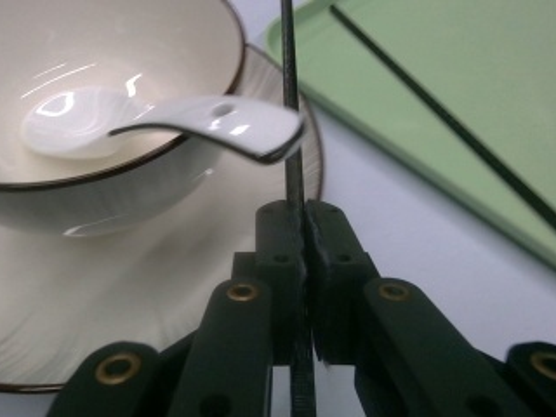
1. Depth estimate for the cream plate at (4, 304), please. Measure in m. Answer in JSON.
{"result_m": 0.133}
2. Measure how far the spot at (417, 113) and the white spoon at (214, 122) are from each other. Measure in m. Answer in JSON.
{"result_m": 0.163}
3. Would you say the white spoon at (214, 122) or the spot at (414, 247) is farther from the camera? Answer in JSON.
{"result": "spot at (414, 247)"}
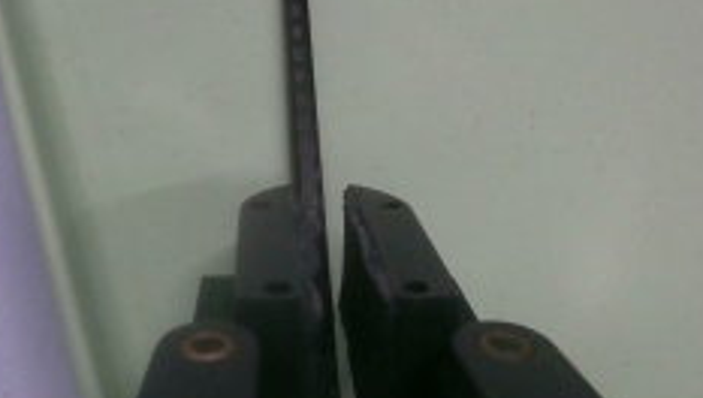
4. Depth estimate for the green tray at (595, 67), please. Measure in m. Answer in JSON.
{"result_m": 0.160}
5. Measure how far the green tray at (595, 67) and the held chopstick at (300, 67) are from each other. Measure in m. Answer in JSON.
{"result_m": 0.073}
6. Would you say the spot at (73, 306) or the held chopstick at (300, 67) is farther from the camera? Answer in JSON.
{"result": "held chopstick at (300, 67)"}
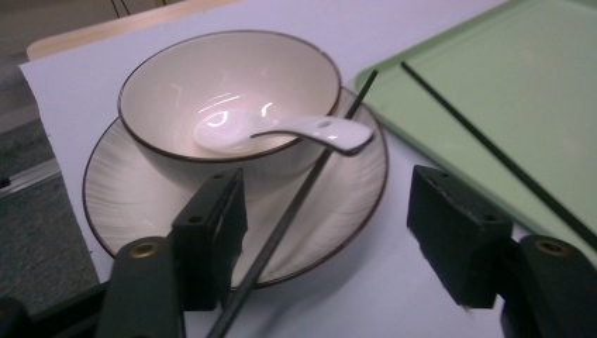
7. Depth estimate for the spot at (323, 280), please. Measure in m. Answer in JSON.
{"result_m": 0.168}
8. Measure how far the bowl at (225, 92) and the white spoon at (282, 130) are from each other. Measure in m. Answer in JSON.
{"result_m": 0.085}
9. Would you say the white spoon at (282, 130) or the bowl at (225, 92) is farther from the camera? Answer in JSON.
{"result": "bowl"}
